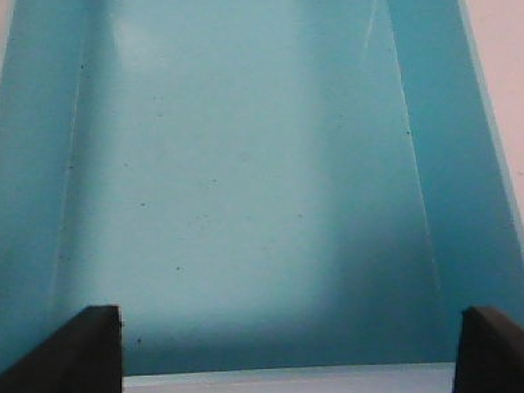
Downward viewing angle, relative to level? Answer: about 61 degrees
